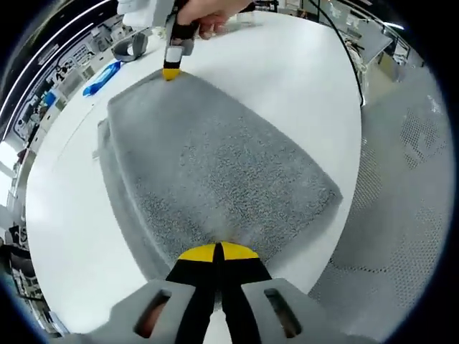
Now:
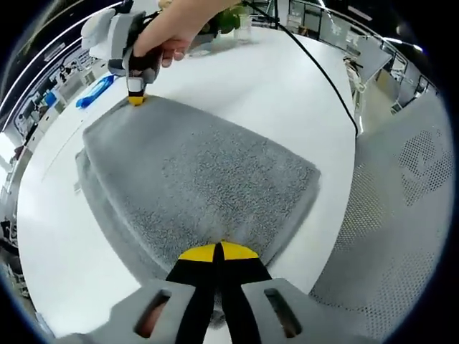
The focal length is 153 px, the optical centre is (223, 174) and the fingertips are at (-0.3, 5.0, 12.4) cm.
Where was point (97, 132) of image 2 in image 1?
[122, 104]
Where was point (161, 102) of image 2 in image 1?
[191, 79]
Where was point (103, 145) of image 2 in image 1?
[126, 120]
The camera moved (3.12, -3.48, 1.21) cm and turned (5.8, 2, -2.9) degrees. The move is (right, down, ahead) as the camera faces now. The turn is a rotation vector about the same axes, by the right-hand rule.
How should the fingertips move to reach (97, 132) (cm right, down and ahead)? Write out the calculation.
Same point in image 1: (122, 104)
Lens distortion: too large to triangulate
Estimated depth ≈ 18.9 cm
Right of the camera ≈ -22.1 cm
Down from the camera ≈ -7.4 cm
Offset = (right, down, depth) - fingertips = (-22.1, -7.4, 18.9) - (-0.3, 5.0, 12.4) = (-21.8, -12.4, 6.5) cm
Between the fingers? no
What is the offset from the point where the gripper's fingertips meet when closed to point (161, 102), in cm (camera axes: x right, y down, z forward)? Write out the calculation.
Same point in image 1: (191, 79)
Lens distortion: too large to triangulate
Estimated depth ≈ 21.3 cm
Right of the camera ≈ -10.2 cm
Down from the camera ≈ -11.8 cm
Offset = (right, down, depth) - fingertips = (-10.2, -11.8, 21.3) - (-0.3, 5.0, 12.4) = (-9.9, -16.8, 8.9) cm
Between the fingers? no
